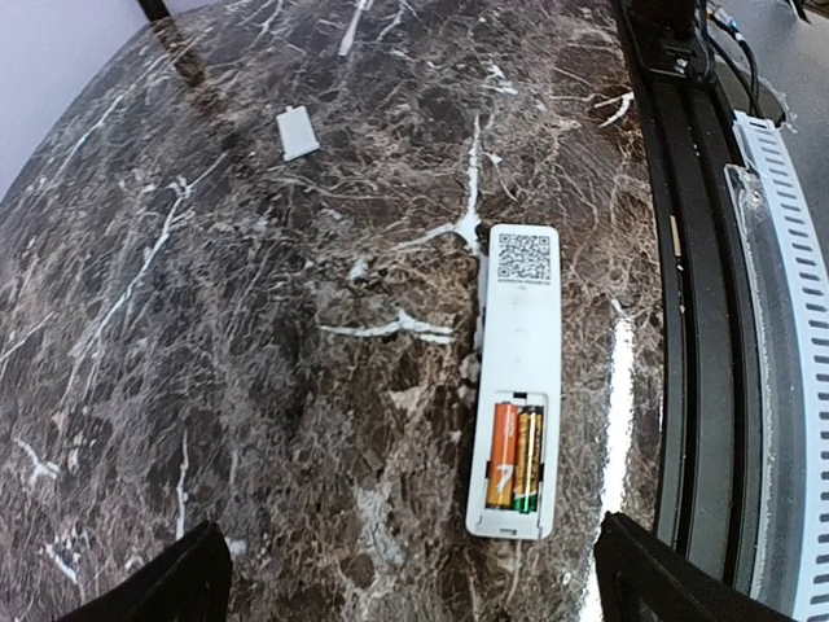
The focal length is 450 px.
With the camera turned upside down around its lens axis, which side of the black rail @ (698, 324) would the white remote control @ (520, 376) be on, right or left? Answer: Right.
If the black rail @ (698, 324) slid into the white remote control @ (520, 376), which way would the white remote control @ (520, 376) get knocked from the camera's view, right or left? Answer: Left.
